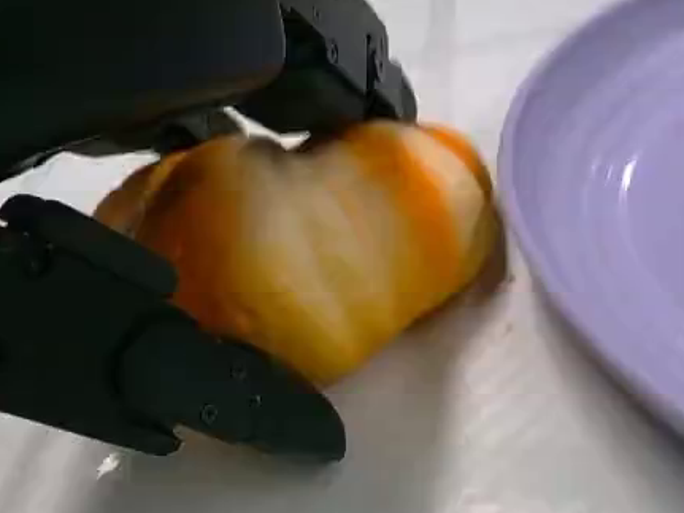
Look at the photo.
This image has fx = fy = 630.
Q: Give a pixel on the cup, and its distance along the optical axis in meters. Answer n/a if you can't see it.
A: n/a
Q: distance camera the point at (x=449, y=334)
A: 0.152 meters
Q: Where in the image do you see a plate, and how far from the camera (in meters)? Answer n/a if you can't see it.
A: (x=668, y=226), 0.152 meters
